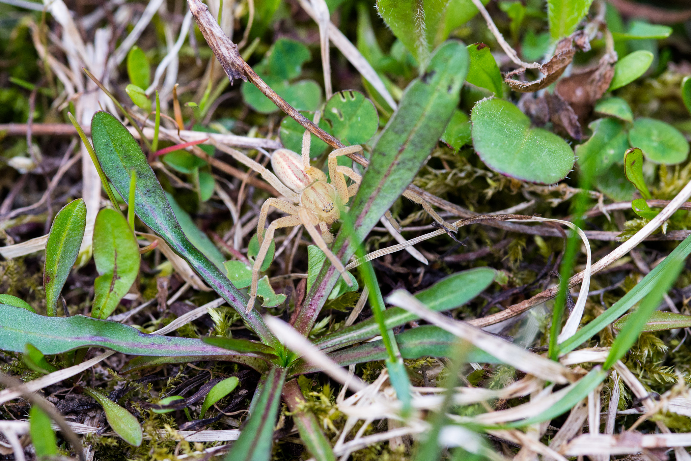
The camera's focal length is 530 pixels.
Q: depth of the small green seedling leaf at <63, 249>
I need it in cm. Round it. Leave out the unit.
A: 6
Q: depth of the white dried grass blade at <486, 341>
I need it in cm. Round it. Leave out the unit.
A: 5
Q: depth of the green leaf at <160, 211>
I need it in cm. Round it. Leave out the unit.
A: 6
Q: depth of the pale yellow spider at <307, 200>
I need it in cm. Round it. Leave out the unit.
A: 7
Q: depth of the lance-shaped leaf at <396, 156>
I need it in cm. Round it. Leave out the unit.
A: 6
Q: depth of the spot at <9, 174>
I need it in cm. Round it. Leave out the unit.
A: 8
